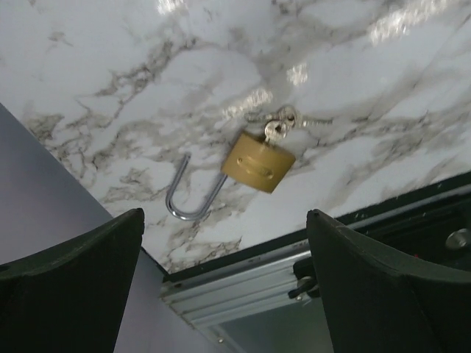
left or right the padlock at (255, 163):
Right.
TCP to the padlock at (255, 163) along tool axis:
10 centimetres.
